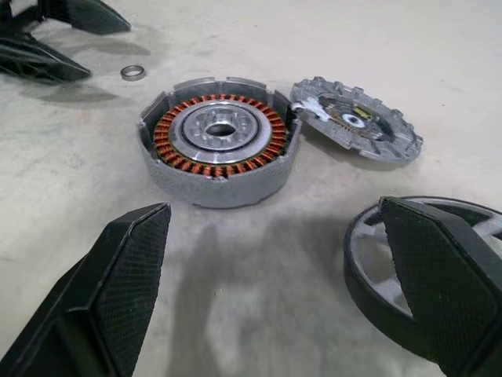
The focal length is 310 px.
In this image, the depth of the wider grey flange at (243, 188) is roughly 16.0 centimeters.
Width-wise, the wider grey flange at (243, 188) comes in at 9.0 centimeters.
